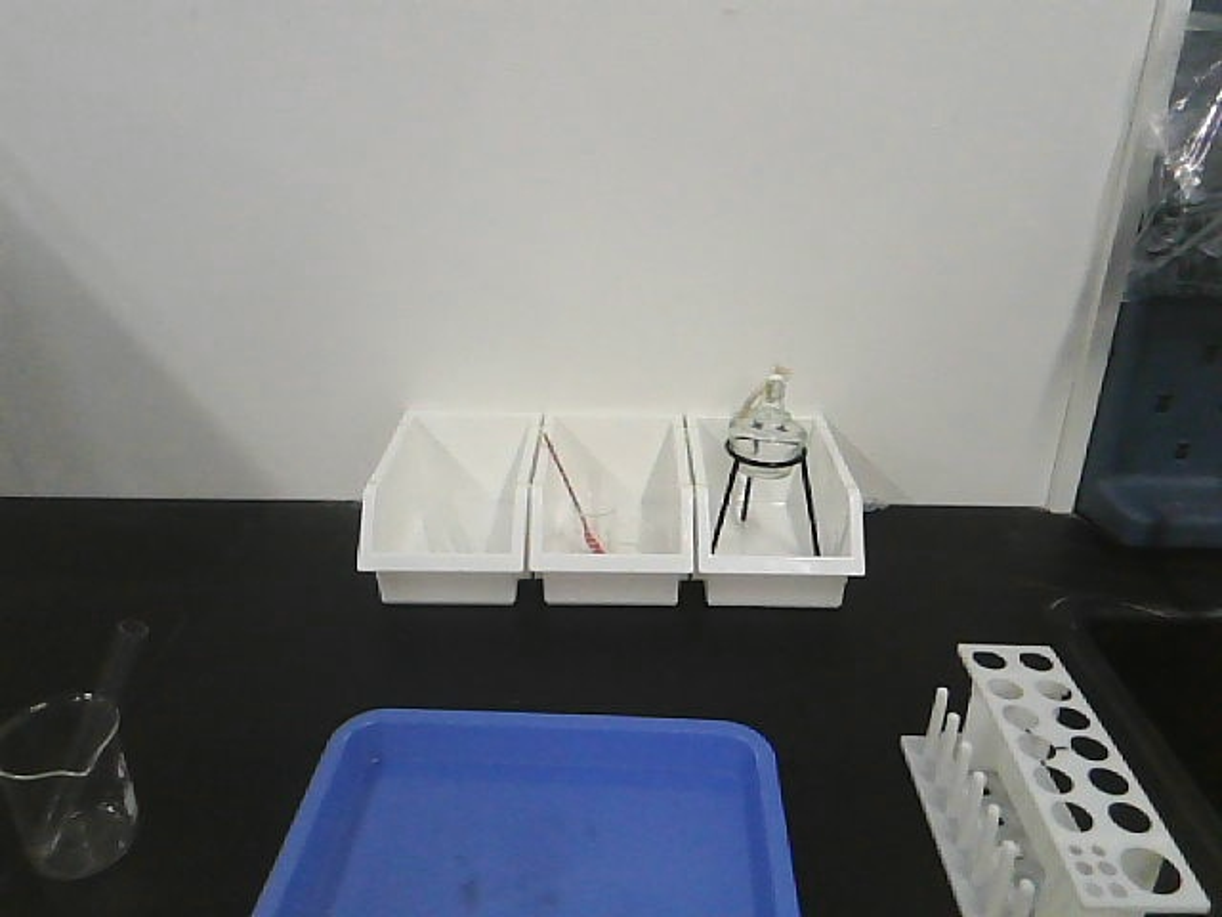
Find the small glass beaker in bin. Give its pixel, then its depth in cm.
(596, 516), 104.4 cm
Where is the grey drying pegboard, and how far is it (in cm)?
(1154, 472), 103.8 cm
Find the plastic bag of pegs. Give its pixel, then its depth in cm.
(1177, 241), 87.5 cm
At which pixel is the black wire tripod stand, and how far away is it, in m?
(736, 459), 1.047 m
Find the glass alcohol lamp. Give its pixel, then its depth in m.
(770, 447), 0.941 m
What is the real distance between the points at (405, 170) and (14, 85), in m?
0.38
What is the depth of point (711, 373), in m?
1.03
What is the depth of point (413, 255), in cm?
98.4
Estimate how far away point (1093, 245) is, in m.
0.97
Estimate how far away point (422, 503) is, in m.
1.08
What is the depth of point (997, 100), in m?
0.92
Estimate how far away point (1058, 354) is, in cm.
102.6
